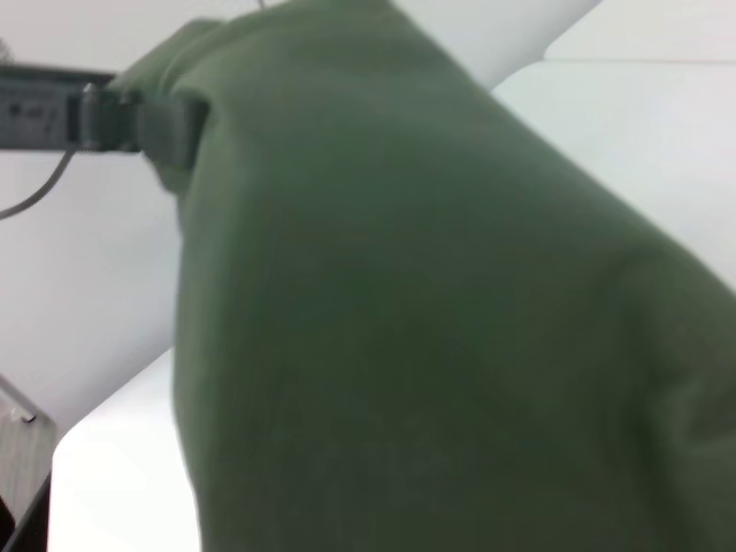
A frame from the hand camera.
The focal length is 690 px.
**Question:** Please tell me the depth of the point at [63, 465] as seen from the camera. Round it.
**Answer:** 24 inches

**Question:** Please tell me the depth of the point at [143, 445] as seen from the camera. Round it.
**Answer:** 22 inches

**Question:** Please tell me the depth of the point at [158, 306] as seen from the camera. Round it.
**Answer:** 27 inches

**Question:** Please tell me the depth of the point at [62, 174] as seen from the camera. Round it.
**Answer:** 25 inches

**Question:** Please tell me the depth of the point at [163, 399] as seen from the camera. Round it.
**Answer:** 23 inches

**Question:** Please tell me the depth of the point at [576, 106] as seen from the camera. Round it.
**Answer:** 23 inches

